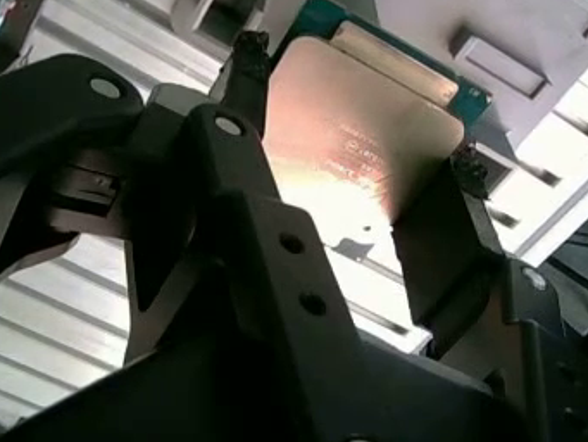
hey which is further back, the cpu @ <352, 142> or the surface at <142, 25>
the surface at <142, 25>

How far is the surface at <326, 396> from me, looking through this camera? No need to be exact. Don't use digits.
sixty-eight millimetres

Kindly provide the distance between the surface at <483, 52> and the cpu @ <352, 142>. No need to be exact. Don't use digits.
two hundred fifty-three millimetres

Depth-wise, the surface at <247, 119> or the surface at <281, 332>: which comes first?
the surface at <281, 332>

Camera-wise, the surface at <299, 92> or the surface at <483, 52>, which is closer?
the surface at <299, 92>

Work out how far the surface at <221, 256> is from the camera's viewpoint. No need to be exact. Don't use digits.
eighty-eight millimetres

